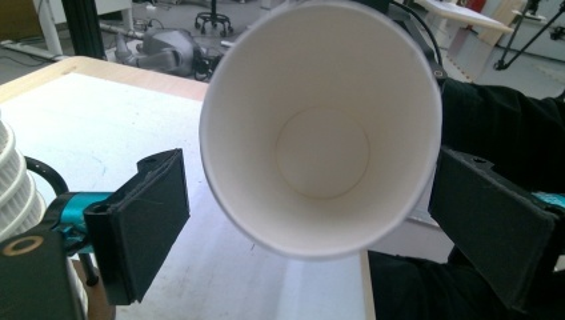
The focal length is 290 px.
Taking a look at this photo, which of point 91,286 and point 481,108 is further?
point 481,108

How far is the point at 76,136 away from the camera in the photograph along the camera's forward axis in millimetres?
380

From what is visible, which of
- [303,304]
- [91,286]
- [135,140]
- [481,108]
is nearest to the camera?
[91,286]

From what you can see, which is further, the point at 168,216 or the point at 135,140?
the point at 135,140

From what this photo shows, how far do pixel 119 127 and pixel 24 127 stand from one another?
111 millimetres

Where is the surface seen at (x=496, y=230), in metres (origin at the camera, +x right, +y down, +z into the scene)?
(0.054, 0.018, 0.072)

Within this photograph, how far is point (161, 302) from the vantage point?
0.773ft

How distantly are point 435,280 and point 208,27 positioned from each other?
322.6cm

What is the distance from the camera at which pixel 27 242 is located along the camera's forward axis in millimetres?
59

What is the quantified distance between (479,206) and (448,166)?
0.056 feet

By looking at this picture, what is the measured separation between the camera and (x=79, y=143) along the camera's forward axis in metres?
0.370

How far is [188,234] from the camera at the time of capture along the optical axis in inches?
11.48

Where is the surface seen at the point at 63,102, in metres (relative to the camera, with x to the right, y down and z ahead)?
(-0.335, -0.088, 0.438)

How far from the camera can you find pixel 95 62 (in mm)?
601

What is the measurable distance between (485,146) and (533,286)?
1.048 ft

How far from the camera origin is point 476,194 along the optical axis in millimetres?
80

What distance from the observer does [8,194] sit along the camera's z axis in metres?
0.122
